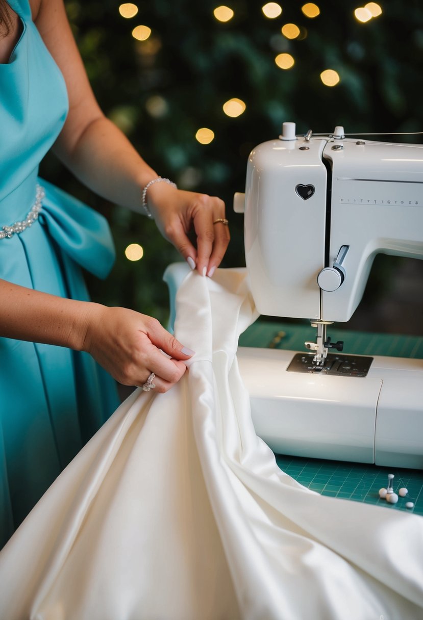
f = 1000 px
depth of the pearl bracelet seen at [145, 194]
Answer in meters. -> Roughly 1.376 m from the viewpoint.
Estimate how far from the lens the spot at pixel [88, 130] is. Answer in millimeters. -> About 1441 mm from the camera.
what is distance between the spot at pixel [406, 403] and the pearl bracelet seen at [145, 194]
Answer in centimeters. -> That's roughly 47.8 cm.
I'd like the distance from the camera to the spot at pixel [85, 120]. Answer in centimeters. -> Roughly 144.5 cm from the viewpoint.
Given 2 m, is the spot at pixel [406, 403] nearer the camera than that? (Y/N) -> Y
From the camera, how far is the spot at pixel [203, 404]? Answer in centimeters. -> 105.4 cm or so.
